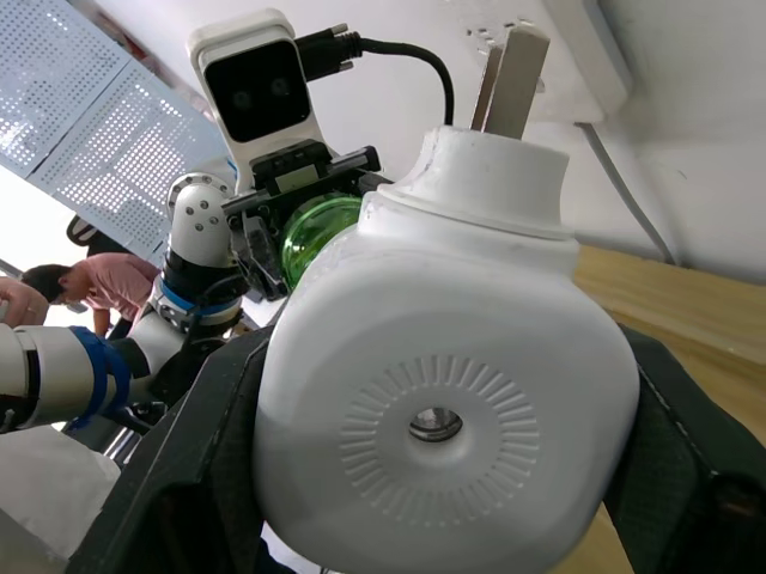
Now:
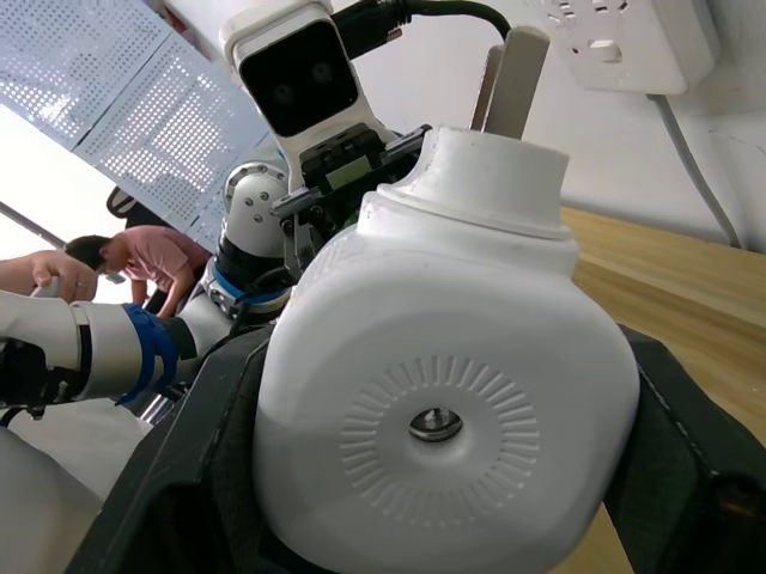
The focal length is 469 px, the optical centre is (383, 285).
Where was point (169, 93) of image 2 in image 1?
[129, 120]
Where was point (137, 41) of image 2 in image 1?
[94, 68]
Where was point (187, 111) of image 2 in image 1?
[148, 138]
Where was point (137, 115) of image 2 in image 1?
[95, 142]
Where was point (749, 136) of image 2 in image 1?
[669, 161]
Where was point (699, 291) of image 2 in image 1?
[638, 307]
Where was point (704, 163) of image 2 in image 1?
[634, 185]
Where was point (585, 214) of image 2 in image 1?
hidden
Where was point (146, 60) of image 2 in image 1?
[105, 87]
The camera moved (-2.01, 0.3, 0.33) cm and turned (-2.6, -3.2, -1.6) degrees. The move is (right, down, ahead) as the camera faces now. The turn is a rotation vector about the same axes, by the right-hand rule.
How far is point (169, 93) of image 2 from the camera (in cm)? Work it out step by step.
Match in image 1: (129, 120)
Lens distortion: small
Corrected for the turn = (129, 120) rotated by (2.6, 3.2, 1.6) degrees = (163, 94)
Parallax in x = 163 - 169 = -6 px, too small to triangulate
Depth by eye ~ 123.1 cm
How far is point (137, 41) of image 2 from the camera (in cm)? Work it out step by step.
Match in image 1: (94, 68)
Lens distortion: small
Corrected for the turn = (94, 68) rotated by (2.6, 3.2, 1.6) degrees = (129, 41)
Parallax in x = 129 - 137 = -8 px, too small to triangulate
Depth by eye ~ 116.7 cm
